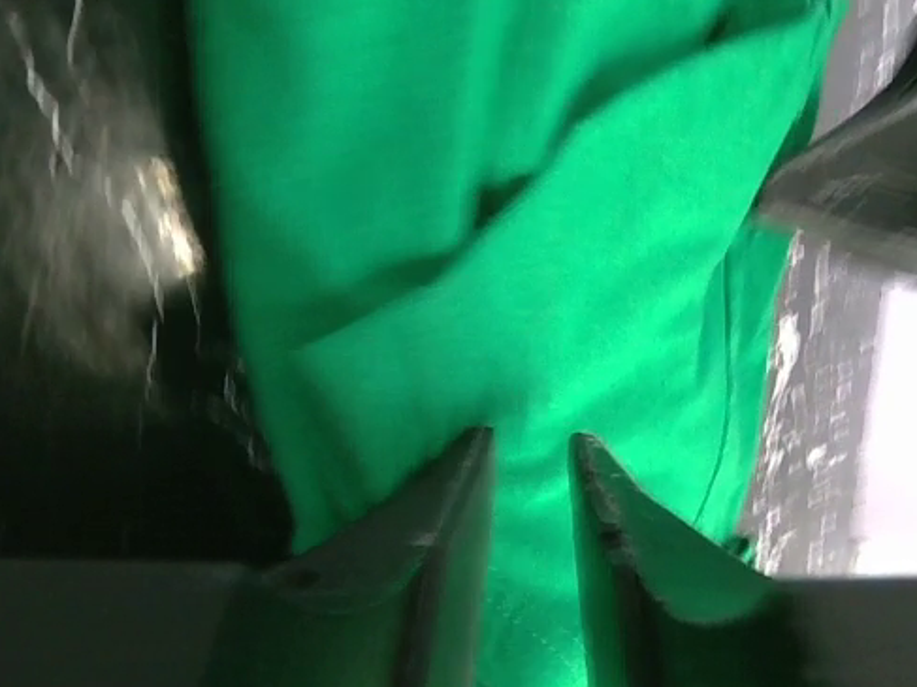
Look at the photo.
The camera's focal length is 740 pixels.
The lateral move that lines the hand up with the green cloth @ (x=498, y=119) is 5 mm to the left.
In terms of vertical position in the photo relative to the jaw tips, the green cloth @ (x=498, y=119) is further up.
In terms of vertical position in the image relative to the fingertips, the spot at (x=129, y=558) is further down.
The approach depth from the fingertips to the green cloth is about 41 mm.
